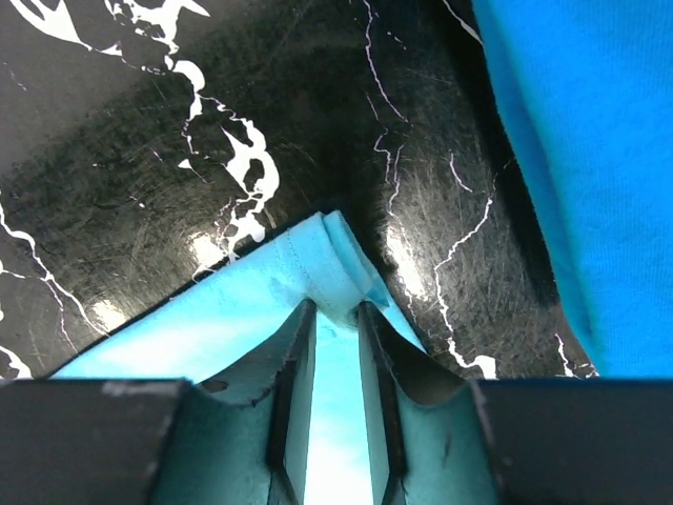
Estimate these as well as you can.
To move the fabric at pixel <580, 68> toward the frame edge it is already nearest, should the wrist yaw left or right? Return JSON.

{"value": "left"}

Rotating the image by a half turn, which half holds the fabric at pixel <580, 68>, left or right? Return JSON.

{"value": "left"}

